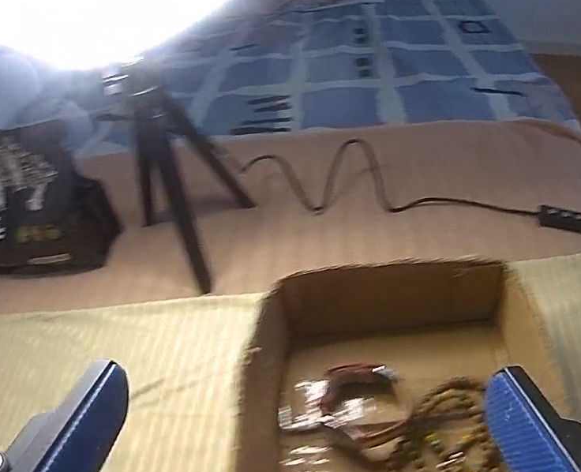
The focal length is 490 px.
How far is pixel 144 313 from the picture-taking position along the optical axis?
1.317 feet

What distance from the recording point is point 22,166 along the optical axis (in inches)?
16.56

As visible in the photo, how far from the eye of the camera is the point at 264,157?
1.857 ft

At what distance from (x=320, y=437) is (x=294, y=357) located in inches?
2.58

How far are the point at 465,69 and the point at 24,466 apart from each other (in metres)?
0.791

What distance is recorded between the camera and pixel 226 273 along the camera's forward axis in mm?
436

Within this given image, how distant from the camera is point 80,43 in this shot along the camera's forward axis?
1.033 feet

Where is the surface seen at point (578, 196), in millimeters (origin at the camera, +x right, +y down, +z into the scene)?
(297, -40, 439)

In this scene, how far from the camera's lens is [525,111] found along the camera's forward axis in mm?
590

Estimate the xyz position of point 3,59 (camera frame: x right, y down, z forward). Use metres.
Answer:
(-0.604, -0.366, 0.842)

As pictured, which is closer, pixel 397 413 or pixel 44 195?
pixel 397 413

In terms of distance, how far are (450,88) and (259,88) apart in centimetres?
29.8

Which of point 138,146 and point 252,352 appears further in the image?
point 138,146

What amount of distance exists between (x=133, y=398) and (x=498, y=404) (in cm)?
30.3

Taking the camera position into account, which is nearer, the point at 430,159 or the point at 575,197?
the point at 575,197

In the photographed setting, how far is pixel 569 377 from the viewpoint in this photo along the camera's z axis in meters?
0.293

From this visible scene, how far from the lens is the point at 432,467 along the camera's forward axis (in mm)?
267

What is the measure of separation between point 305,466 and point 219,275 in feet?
0.658

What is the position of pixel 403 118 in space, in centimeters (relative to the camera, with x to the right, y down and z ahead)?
(14.9, -15.5, 61.5)

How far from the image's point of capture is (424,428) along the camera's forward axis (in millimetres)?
285

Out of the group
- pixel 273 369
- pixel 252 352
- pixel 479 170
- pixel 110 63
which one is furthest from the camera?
pixel 479 170

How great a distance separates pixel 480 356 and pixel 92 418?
290mm

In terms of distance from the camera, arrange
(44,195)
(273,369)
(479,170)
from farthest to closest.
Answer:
(479,170) → (44,195) → (273,369)
